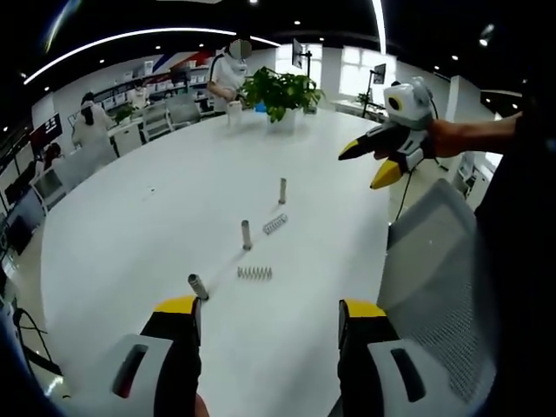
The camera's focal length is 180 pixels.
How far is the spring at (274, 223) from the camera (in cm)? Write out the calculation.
Actual size ≈ 5.2 cm
Opposite edges: (264, 231), (286, 216)
Apparent size = √((286 − 264)² + (231 − 216)²) = 27 px
Depth = focal length × actual size ÷ apparent size = 180 × 5.2 ÷ 27 = 34.7 cm
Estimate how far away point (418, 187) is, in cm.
208.1
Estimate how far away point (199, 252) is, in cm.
29.7
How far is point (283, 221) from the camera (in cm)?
35.7
